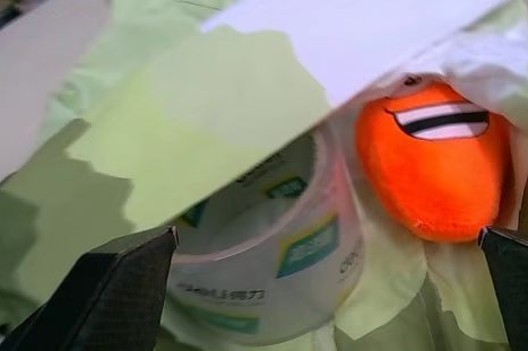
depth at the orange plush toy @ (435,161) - 141 millimetres
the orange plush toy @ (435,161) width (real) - 48 millimetres
